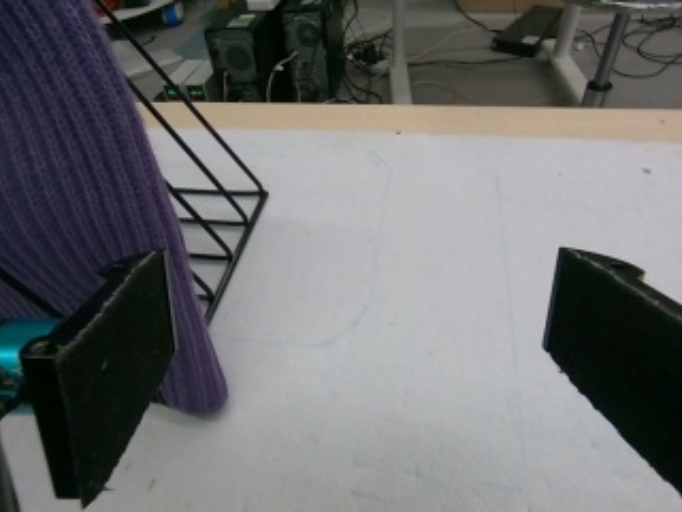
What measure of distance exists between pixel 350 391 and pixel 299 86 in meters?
1.615

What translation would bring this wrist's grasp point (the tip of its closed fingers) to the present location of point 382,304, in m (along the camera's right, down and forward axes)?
(0.020, 0.017, 0.136)

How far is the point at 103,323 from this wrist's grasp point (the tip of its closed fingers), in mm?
57

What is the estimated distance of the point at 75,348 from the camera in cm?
6.4

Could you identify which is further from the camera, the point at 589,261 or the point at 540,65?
the point at 540,65

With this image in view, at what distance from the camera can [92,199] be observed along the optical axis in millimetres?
153

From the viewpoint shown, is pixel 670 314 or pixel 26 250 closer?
pixel 670 314

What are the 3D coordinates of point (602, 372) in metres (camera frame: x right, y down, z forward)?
(0.049, 0.022, 0.090)

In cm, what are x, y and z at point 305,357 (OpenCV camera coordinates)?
(-1.8, 5.0, 22.9)

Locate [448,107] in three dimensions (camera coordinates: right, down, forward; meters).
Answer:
(0.097, -0.134, 0.426)

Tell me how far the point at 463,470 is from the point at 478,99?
1.658m

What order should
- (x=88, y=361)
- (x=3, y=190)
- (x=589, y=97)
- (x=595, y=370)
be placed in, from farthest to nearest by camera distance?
(x=589, y=97) → (x=3, y=190) → (x=595, y=370) → (x=88, y=361)

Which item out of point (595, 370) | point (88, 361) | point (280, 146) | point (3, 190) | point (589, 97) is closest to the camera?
point (88, 361)

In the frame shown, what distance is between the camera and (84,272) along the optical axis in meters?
0.169

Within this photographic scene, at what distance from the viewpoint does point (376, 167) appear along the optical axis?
1.099 feet

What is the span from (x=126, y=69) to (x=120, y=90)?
236.7 centimetres

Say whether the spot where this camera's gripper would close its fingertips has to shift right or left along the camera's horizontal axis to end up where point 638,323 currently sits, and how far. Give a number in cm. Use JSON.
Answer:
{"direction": "right", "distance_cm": 4.8}

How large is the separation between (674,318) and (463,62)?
6.568ft

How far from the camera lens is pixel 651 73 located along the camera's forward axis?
67.65 inches

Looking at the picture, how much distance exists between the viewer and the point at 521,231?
0.924 ft

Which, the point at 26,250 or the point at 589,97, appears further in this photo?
the point at 589,97

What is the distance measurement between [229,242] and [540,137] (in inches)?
9.38

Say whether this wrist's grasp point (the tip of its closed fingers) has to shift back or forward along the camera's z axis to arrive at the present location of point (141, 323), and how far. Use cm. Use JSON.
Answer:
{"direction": "back", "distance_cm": 2.8}

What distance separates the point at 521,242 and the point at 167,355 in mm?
230

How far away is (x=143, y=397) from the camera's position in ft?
0.279

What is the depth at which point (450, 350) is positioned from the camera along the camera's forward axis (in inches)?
8.93

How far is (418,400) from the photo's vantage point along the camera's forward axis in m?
0.210
